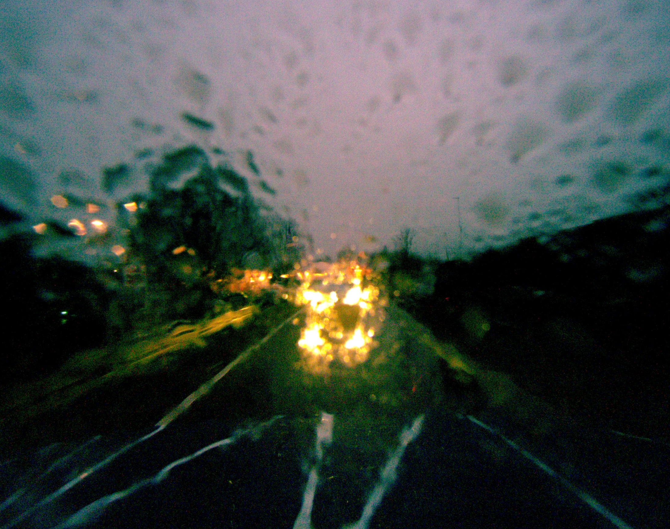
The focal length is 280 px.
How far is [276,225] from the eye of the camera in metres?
23.7

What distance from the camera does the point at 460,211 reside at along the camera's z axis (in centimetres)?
2529

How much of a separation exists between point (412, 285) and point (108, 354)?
1363 cm

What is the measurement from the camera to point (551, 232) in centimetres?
1544

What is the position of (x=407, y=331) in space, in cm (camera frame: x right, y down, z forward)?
(201, 186, 768)

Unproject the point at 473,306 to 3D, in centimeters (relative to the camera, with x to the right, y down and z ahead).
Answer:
(323, 100, 650)

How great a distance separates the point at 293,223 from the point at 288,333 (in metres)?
17.3

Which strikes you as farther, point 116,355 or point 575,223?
point 575,223

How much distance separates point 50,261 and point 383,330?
7.07 meters

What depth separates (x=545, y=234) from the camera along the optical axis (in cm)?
1586

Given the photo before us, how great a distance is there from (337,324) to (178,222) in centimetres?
714

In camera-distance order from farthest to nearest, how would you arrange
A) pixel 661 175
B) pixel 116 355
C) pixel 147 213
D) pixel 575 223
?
1. pixel 661 175
2. pixel 575 223
3. pixel 147 213
4. pixel 116 355

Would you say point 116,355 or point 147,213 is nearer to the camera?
point 116,355

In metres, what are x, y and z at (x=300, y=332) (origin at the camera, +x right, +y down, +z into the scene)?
(-1.04, 2.00, 8.02)

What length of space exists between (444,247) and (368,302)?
60.0ft

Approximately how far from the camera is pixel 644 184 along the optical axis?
4227cm

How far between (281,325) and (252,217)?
4.46m

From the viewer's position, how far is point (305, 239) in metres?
23.0

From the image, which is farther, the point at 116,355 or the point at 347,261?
the point at 347,261

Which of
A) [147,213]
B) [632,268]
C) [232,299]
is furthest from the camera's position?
[232,299]

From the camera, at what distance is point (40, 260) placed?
3366 millimetres

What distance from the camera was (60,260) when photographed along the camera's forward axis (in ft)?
11.6

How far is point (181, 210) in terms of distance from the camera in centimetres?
936
